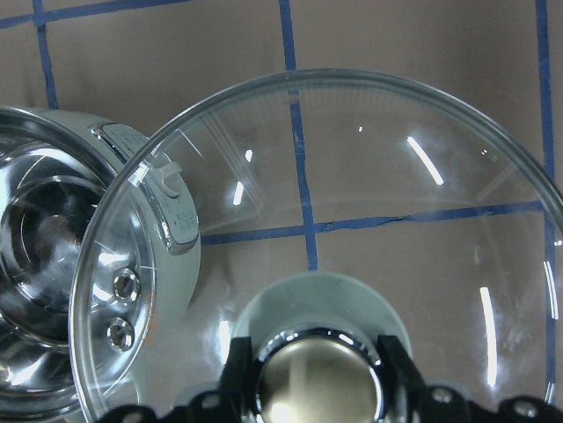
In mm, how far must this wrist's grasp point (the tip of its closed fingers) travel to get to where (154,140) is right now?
132

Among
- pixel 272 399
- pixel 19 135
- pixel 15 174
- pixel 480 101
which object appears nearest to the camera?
pixel 272 399

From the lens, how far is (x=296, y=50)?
0.394 meters

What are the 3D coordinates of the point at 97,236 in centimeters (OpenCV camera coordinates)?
(-9.7, 1.3, 21.3)

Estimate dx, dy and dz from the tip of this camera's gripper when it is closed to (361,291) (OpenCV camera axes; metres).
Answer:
(0.019, -0.026, 0.003)

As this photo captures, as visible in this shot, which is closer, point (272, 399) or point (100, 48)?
point (272, 399)

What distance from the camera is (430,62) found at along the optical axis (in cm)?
38.8

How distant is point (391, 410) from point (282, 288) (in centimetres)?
5.8

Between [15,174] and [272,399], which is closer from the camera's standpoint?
[272,399]

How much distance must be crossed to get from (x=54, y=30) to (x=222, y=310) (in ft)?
1.073

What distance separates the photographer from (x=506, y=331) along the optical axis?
1.369ft

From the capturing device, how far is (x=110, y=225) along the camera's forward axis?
217mm

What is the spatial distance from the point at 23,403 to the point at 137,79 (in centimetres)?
29.9

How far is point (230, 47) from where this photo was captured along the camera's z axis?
1.300ft

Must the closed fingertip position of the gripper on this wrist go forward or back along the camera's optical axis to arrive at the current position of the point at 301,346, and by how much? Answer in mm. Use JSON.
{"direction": "back", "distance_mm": 25}

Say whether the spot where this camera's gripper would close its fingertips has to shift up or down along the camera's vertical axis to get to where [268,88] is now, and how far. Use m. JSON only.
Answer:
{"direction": "up", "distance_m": 0.119}

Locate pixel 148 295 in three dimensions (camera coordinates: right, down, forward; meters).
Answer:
(-0.095, 0.059, 0.287)

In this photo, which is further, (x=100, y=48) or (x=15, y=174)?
(x=100, y=48)

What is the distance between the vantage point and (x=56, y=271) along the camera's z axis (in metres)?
0.389

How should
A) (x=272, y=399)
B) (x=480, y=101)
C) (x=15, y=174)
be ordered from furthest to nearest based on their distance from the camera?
(x=480, y=101) → (x=15, y=174) → (x=272, y=399)

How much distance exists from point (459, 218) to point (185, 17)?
33.3 centimetres

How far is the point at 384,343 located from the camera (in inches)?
5.80

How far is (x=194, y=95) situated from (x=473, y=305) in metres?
0.351

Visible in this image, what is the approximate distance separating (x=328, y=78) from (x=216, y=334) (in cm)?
31.5

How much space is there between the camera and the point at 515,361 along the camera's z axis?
421mm

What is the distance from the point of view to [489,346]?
0.420 meters

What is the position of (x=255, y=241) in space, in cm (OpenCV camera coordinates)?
(-2.8, 3.0, 41.9)
